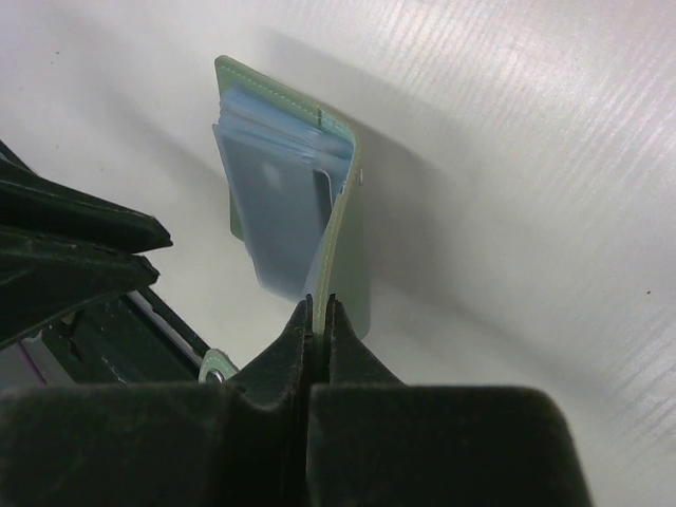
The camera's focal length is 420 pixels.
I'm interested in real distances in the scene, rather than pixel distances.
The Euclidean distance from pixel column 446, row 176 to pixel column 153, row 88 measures 19 cm.
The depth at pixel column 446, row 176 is 18 cm.
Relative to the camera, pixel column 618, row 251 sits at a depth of 15 cm.
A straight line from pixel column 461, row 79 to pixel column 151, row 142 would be 20 cm long.
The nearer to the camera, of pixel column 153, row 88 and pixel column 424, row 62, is pixel column 424, row 62.
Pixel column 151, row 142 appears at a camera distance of 27 cm.
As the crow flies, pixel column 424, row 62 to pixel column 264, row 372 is 15 cm.
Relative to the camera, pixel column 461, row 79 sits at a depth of 17 cm.
